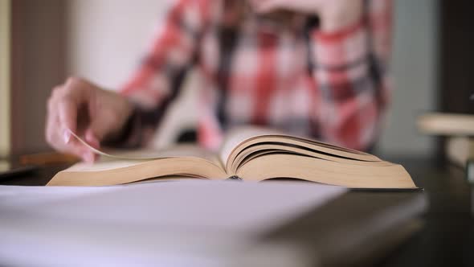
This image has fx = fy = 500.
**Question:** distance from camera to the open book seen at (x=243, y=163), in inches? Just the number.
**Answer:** 15.6

